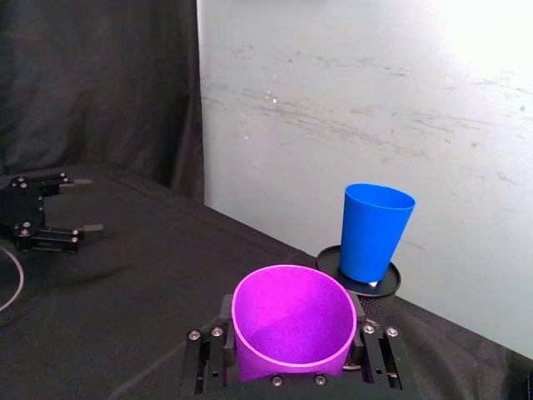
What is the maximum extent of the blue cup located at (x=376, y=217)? 9.9 cm
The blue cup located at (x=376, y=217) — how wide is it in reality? 5.0 cm
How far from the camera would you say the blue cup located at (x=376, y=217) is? 27.6 cm
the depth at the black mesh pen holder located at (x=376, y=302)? 29.6 cm
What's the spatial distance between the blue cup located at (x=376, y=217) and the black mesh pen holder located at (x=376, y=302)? 8.0 cm
